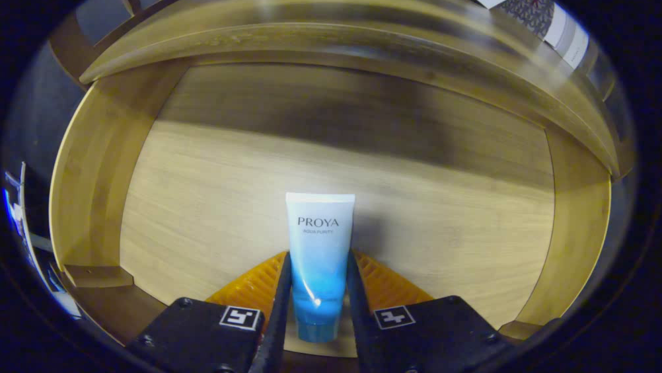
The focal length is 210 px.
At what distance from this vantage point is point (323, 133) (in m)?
0.16

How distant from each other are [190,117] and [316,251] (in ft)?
0.61

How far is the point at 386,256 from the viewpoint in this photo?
0.14 meters

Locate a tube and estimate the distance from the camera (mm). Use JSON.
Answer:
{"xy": [318, 260], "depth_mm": 118}

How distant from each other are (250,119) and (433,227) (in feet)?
0.59

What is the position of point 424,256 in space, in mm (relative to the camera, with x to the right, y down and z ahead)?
(70, 61, 142)

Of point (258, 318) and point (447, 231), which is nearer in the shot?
point (258, 318)

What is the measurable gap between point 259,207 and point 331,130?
0.09 m

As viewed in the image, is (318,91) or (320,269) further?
(318,91)

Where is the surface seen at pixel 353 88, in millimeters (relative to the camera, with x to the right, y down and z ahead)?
(22, -102, 175)

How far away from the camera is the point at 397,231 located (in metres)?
0.15

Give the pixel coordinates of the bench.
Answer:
(316, 8)

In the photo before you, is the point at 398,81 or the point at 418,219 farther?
the point at 398,81

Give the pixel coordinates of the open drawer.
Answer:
(92, 194)

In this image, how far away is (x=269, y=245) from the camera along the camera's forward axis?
145 millimetres

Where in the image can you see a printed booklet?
[514, 2]

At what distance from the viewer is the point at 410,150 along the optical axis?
16.1 centimetres

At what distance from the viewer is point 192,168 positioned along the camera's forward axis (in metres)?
0.16

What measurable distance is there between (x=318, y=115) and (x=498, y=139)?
0.19 m

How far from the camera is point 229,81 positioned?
178 millimetres

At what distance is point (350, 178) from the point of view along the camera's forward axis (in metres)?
0.16
